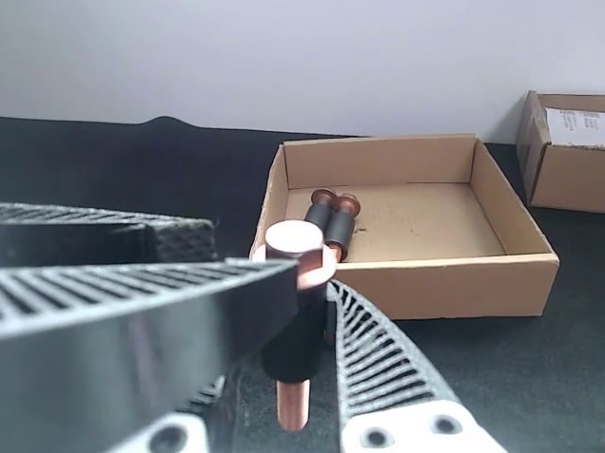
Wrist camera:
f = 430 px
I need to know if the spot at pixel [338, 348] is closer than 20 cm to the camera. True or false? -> true
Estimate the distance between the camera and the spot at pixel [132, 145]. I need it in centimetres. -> approx. 46.4 cm
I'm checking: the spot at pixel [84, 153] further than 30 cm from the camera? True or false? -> true
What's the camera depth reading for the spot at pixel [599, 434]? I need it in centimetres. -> approx. 18.9 cm
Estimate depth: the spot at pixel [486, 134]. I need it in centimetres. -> approx. 41.1 cm
